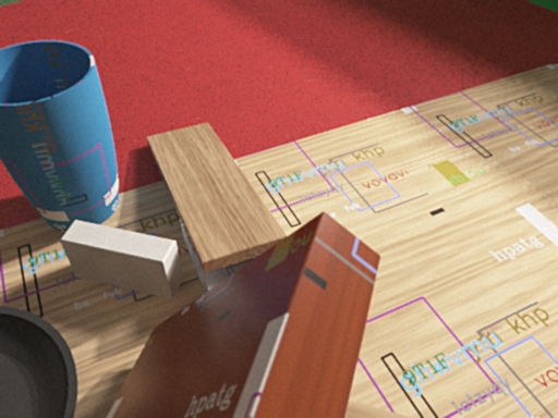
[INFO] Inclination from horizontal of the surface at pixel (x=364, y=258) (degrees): 37
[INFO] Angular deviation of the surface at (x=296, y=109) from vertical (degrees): 90
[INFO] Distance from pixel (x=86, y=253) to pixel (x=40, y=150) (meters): 0.064
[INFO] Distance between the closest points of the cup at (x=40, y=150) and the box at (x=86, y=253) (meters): 0.020
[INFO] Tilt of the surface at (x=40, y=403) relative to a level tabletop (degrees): 13
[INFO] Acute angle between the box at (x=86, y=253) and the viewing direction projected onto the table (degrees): 75
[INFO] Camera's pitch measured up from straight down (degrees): 45
